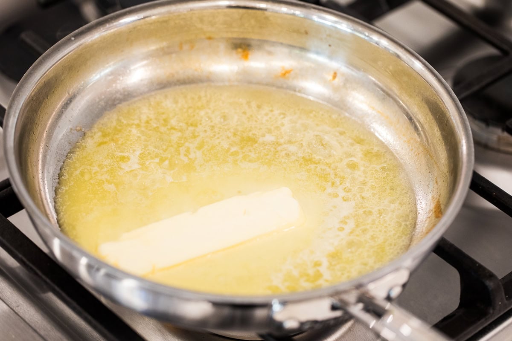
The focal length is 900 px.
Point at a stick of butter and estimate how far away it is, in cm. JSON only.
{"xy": [202, 231], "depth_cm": 49.0}
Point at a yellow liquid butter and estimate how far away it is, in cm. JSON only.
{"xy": [231, 164], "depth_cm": 55.0}
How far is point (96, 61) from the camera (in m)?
0.580
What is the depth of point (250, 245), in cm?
49.7
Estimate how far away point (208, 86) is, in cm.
61.1
